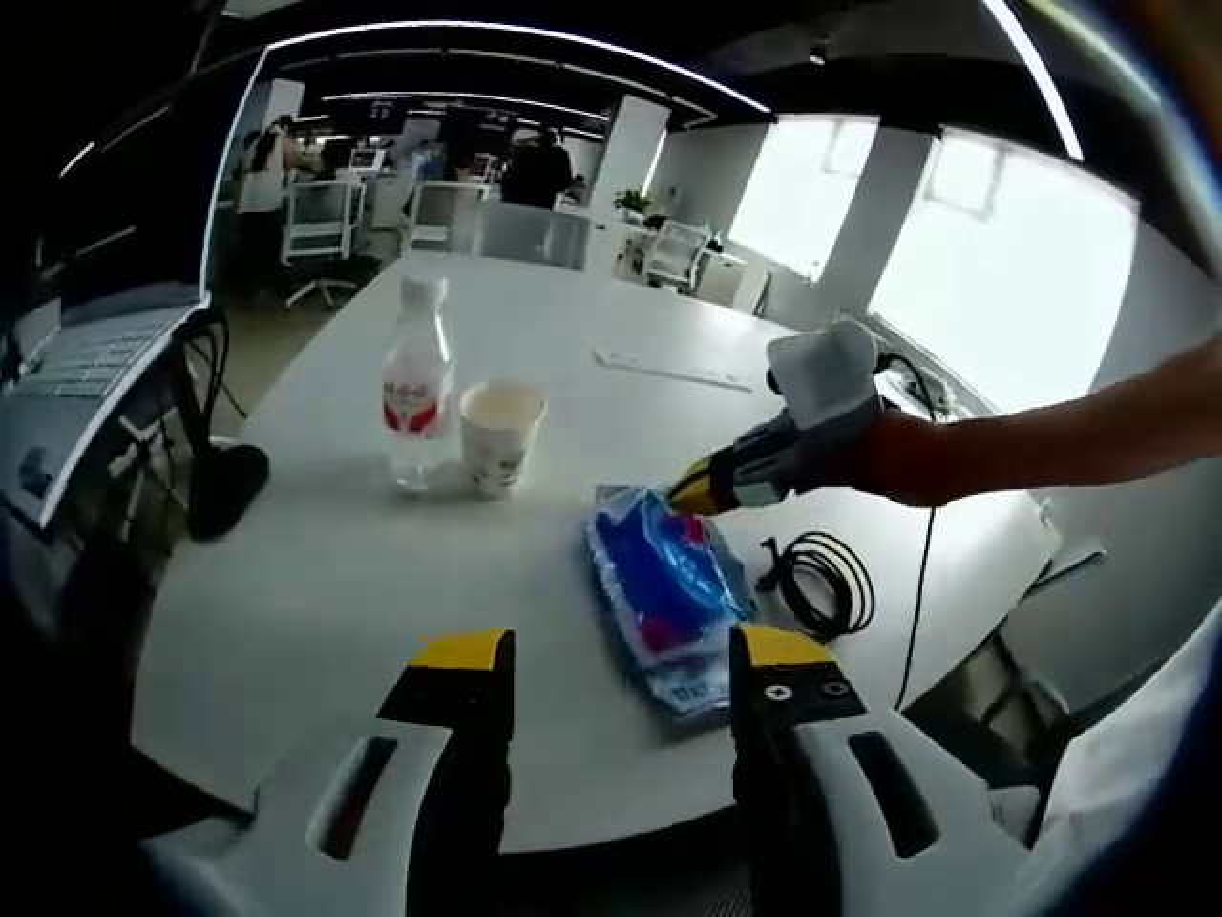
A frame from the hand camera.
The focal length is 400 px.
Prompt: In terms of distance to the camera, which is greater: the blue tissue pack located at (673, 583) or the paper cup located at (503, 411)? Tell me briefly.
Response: The paper cup, by depth.

